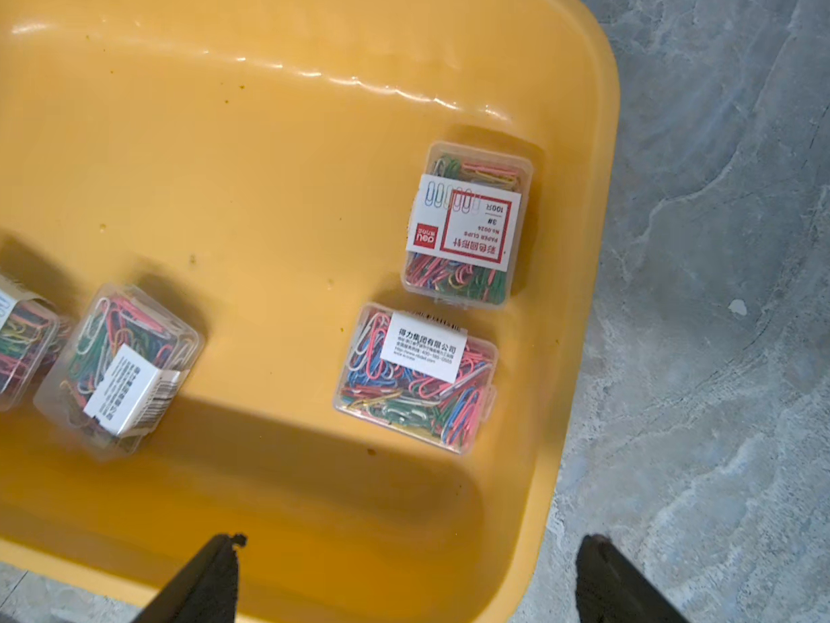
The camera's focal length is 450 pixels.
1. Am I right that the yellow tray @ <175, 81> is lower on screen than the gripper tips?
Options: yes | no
no
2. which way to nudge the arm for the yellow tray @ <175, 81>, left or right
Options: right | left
left
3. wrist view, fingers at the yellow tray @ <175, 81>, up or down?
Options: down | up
up
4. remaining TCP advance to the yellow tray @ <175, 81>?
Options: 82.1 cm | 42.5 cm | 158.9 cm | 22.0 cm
22.0 cm
